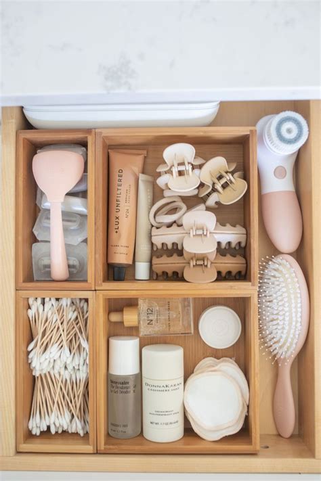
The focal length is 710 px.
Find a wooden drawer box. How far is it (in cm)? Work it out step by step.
Location: (191, 361)
Opposite edges: (97, 334), (257, 403)
Size in pixels = √((257 − 97)² + (403 − 334)²) = 174 px
True size ≈ 18.3 cm
Depth = focal length × true size ÷ size in pixels = 710 × 18.3 ÷ 174 = 74.7 cm
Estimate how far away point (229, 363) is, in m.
0.77
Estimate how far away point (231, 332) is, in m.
0.78
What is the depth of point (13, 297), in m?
0.74
